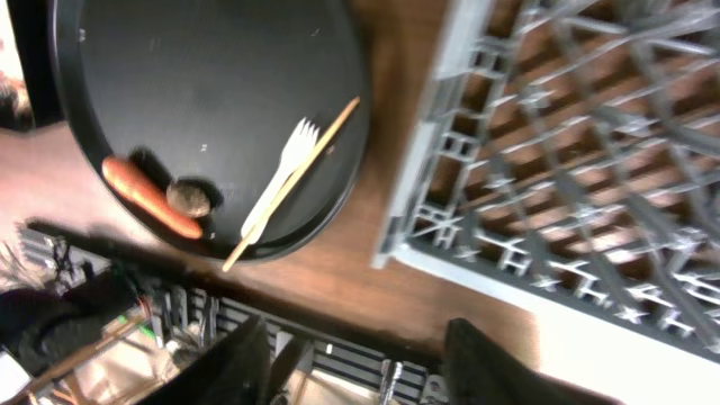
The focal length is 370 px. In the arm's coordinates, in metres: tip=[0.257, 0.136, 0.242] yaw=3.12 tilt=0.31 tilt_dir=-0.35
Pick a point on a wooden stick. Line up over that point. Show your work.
Wooden stick: pixel (343, 116)
Spot straight below the gripper: (439, 157)
Gap right in the picture ≈ -0.088 m
Gap up in the picture ≈ 0.029 m
Picture right, in the arm's axes = (cos(yaw), sin(yaw)) = (cos(3.12), sin(3.12)) = (-1.000, 0.022)
Picture up, in the arm's axes = (-sin(yaw), cos(yaw)) = (-0.022, -1.000)
Move = gap right * picture right + gap up * picture up = -0.088 * (-1.000, 0.022) + 0.029 * (-0.022, -1.000) = (0.087, -0.031) m
New position = tip + move = (0.257, 0.136) + (0.087, -0.031) = (0.344, 0.105) m
Distance to move = sqrt(0.087^2 + (-0.031)^2) = 0.092 m
Lined up already (within 0.02 m)? 0.092 >= 0.02, so no
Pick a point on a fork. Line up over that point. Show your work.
Fork: pixel (304, 138)
Spot straight below the gripper: (439, 157)
Gap right in the picture ≈ -0.128 m
Gap up in the picture ≈ 0.006 m
Picture right, in the arm's axes = (cos(yaw), sin(yaw)) = (cos(3.12), sin(3.12)) = (-1.000, 0.022)
Picture up, in the arm's axes = (-sin(yaw), cos(yaw)) = (-0.022, -1.000)
Move = gap right * picture right + gap up * picture up = -0.128 * (-1.000, 0.022) + 0.006 * (-0.022, -1.000) = (0.128, -0.009) m
New position = tip + move = (0.257, 0.136) + (0.128, -0.009) = (0.385, 0.127) m
Distance to move = sqrt(0.128^2 + (-0.009)^2) = 0.128 m
Lined up already (within 0.02 m)? 0.128 >= 0.02, so no
